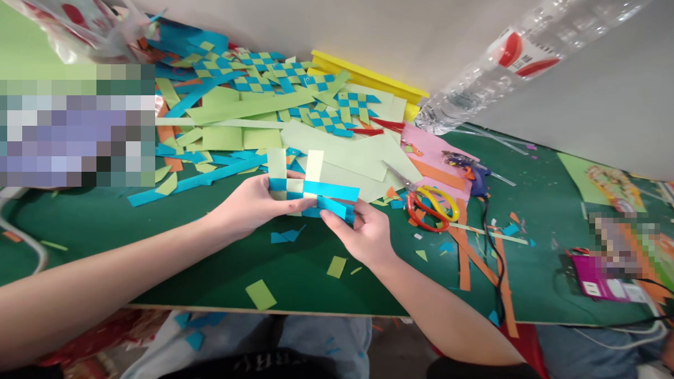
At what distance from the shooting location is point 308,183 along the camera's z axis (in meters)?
0.20

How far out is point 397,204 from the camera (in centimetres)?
30.6

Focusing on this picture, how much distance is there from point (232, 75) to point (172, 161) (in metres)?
0.23

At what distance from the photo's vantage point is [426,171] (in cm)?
36.0

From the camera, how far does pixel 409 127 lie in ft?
1.32

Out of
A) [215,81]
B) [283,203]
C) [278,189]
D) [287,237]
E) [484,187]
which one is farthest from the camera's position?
[484,187]

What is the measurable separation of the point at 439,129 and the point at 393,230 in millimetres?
338

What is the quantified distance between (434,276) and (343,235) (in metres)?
0.21

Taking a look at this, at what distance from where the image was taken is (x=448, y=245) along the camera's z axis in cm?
30.3

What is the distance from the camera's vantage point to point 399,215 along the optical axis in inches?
11.86

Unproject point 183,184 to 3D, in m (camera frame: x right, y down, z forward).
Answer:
(-0.209, -0.008, 0.234)

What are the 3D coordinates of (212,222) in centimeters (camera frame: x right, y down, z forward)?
(-11.6, 4.1, 16.0)

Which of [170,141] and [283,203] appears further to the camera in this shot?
[170,141]

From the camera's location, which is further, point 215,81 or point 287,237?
point 215,81

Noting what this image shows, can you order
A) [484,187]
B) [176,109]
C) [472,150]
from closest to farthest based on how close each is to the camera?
[176,109], [484,187], [472,150]

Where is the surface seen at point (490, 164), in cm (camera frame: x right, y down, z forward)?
(37.8, -8.1, 43.5)

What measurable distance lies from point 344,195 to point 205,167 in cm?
21.4

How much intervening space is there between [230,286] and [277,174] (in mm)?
185

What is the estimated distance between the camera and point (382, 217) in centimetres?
19.6

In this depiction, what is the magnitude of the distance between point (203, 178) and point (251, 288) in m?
0.20

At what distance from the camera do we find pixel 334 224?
187 millimetres

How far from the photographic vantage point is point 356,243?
18.9 centimetres
